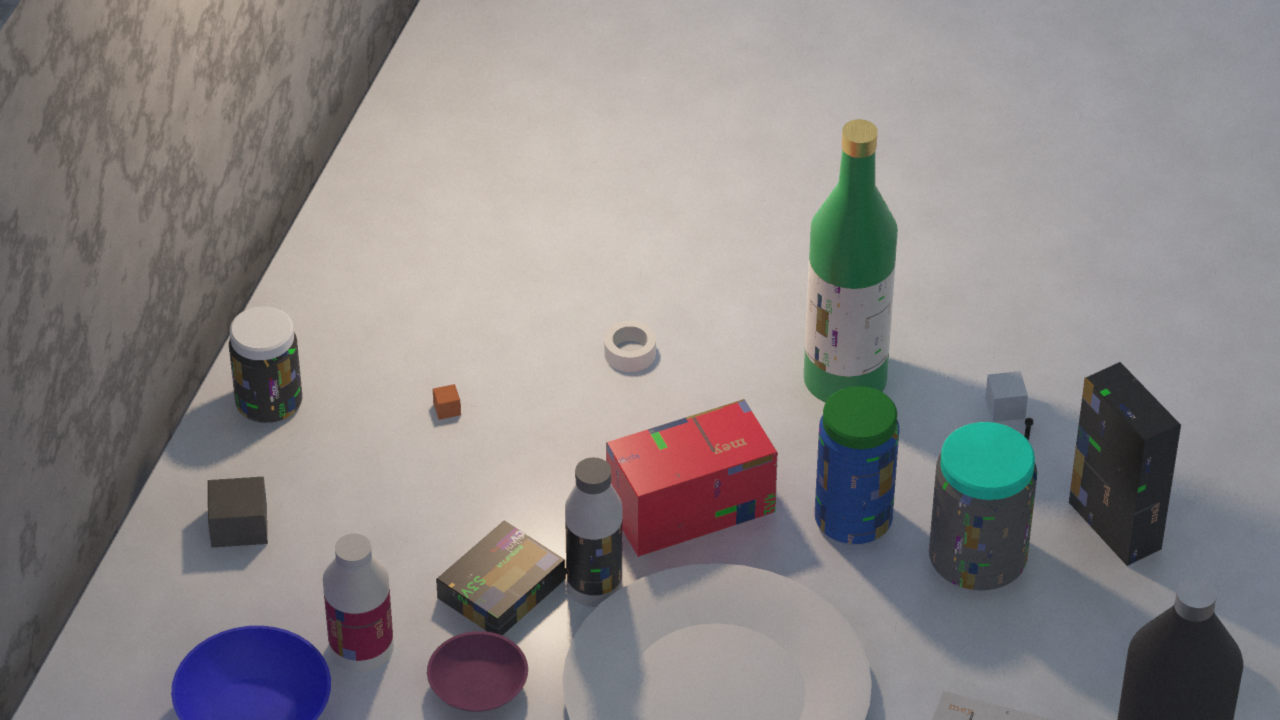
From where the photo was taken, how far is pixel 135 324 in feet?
10.431

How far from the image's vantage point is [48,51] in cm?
285.7

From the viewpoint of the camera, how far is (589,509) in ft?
9.987

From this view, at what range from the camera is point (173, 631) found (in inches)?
122.26

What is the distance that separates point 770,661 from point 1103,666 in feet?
0.921

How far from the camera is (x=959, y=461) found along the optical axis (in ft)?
10.053

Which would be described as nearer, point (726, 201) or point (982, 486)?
point (982, 486)

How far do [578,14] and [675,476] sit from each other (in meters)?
0.706

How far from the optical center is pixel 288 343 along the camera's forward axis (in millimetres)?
3217

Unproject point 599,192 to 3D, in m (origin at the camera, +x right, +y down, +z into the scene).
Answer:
(-0.039, -0.160, 3.483)

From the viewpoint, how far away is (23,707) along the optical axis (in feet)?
10.000

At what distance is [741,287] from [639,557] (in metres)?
0.345

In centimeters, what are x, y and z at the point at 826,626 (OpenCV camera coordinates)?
(15.8, 22.5, 309.0)

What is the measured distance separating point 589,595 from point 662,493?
0.107 m

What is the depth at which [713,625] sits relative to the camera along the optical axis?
3.105 metres

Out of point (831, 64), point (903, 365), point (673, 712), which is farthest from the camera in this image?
point (831, 64)
